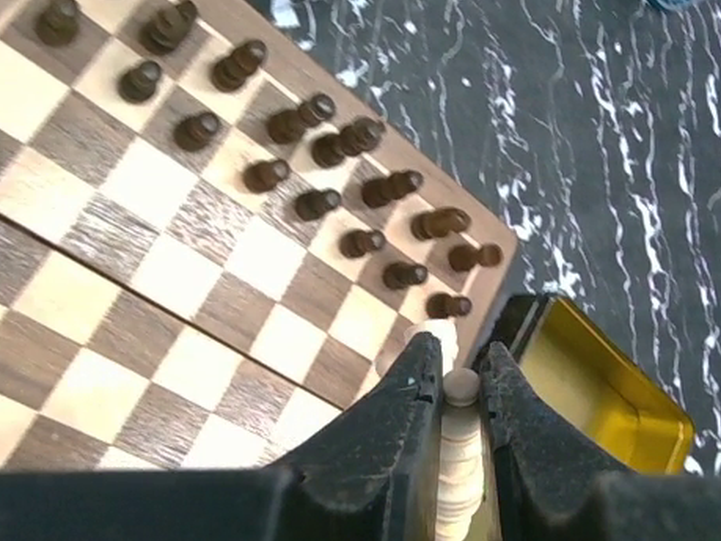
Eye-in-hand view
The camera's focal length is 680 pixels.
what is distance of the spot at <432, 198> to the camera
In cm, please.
38.2
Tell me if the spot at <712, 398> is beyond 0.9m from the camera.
No.
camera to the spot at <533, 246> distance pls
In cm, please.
44.9
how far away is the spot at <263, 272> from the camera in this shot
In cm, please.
33.6
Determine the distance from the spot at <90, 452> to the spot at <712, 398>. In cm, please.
47.5
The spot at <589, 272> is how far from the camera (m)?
0.474
